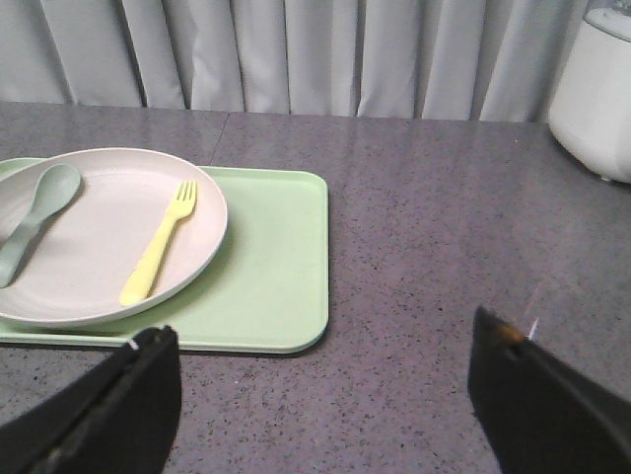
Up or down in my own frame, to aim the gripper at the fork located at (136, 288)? down
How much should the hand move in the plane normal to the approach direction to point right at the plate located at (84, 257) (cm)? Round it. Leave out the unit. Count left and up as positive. +21, -11
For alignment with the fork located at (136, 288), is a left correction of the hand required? Yes
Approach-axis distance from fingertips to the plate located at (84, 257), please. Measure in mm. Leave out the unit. 305
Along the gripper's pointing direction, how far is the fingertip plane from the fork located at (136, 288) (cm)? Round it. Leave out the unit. 26
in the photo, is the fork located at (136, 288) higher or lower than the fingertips Higher
